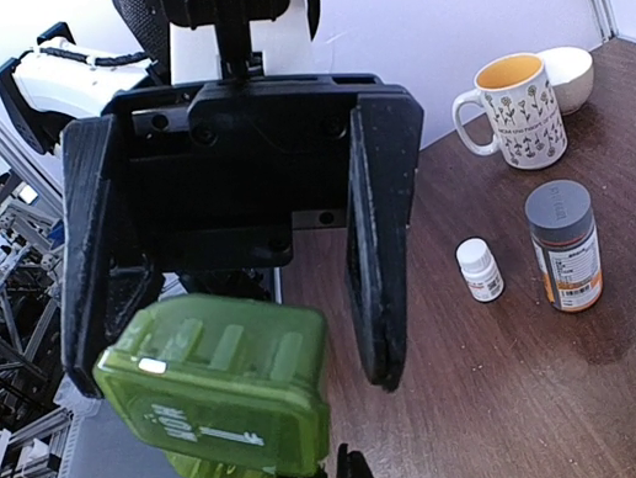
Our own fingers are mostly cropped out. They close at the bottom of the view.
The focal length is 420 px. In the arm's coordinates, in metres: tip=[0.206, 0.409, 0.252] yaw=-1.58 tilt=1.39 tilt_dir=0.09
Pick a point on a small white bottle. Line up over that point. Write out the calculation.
Small white bottle: at (475, 259)
Spot straight below the gripper: (325, 468)
Gap right in the image: about 0.057 m
Gap up in the image: about 0.233 m
Image right, in the arm's axes = (cos(yaw), sin(yaw)) = (cos(-1.58), sin(-1.58)) = (-0.009, -1.000)
Image up, in the arm's axes = (-sin(yaw), cos(yaw)) = (1.000, -0.009)
Move = gap right * image right + gap up * image up = 0.057 * (-0.009, -1.000) + 0.233 * (1.000, -0.009) = (0.232, -0.059) m
New position = tip + move = (0.206, 0.409) + (0.232, -0.059) = (0.438, 0.350) m
Distance to move = sqrt(0.232^2 + (-0.059)^2) = 0.239 m
Already lined up (within 0.02 m)? 0.239 >= 0.02, so no
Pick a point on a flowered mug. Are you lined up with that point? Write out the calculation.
Flowered mug: at (516, 96)
Spot straight below the gripper: (325, 468)
Gap right in the image: about 0.178 m
Gap up in the image: about 0.366 m
Image right, in the arm's axes = (cos(yaw), sin(yaw)) = (cos(-1.58), sin(-1.58)) = (-0.009, -1.000)
Image up, in the arm's axes = (-sin(yaw), cos(yaw)) = (1.000, -0.009)
Move = gap right * image right + gap up * image up = 0.178 * (-0.009, -1.000) + 0.366 * (1.000, -0.009) = (0.364, -0.181) m
New position = tip + move = (0.206, 0.409) + (0.364, -0.181) = (0.570, 0.228) m
Distance to move = sqrt(0.364^2 + (-0.181)^2) = 0.407 m
Lined up (within 0.02 m)? 0.407 >= 0.02, so no
